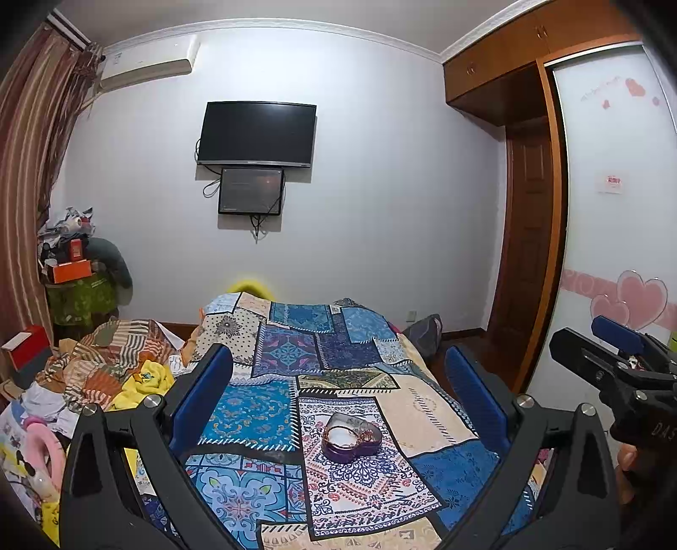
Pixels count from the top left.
Please give distance of the patchwork bedspread @ (296, 372) from the TV @ (257, 133). (in m) Leave out the unit.
1.40
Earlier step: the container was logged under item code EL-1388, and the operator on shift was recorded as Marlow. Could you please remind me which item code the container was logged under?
The container was logged under item code EL-1388.
The patchwork bedspread @ (296, 372) or the TV @ (257, 133), which one's closer?
patchwork bedspread
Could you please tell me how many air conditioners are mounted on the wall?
There is one air conditioner on the wall.
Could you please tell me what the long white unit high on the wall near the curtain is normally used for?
Cooling or heating the room
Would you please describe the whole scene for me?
This is a bedroom with a bed covered in a patterned spread, and a small purple container rests on top of it. Clothes and other belongings are piled on the left, beside a striped curtain. Dark screens hang on the pale far wall, and a white panel decorated with pink hearts stands on the right.
What is the direct line distance between the purple heart-shaped jewelry box @ (352, 440) and the surface at (318, 446), in m? Leave out the unit.
0.06
